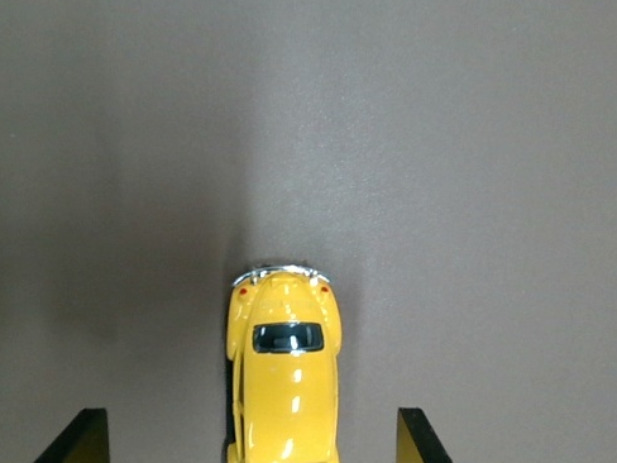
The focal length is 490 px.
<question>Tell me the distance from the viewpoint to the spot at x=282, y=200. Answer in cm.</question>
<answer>About 19.5 cm.</answer>
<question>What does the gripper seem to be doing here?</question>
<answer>Lining up to grasp a toy car</answer>
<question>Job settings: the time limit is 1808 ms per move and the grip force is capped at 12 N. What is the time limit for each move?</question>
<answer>The time limit is 1808 ms per move.</answer>
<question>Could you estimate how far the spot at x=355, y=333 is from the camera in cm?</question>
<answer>About 20.5 cm.</answer>
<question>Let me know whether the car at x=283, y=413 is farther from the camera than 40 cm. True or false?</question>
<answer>False.</answer>
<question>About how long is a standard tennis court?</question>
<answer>A standard tennis court is about 23.77 metres (78 feet) long.</answer>
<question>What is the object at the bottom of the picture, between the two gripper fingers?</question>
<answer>It is a yellow toy car.</answer>
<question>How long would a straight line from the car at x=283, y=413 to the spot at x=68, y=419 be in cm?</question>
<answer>About 9.3 cm.</answer>
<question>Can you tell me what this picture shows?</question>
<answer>A yellow toy car sits on a plain grey surface, with the tips of two gripper fingers visible at the bottom edge.</answer>
